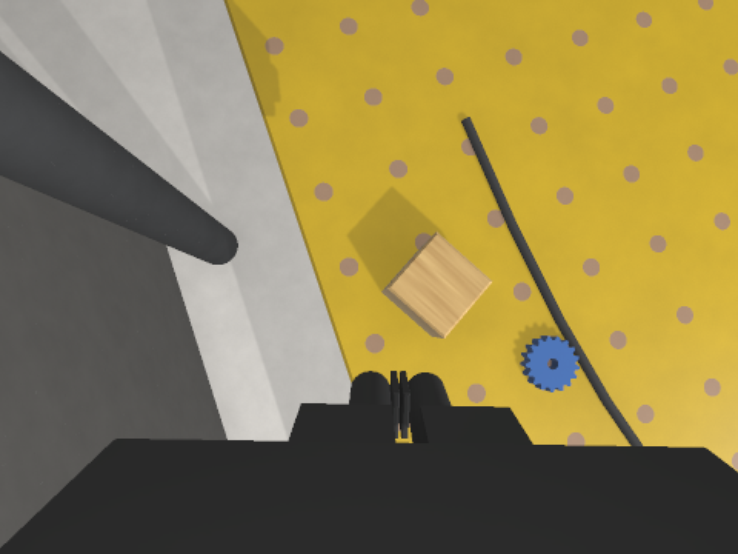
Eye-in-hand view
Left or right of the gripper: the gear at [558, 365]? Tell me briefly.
Easy: right.
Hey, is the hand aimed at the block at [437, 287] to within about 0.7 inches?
no
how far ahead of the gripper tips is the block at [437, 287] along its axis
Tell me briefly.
Approximately 4.2 inches.
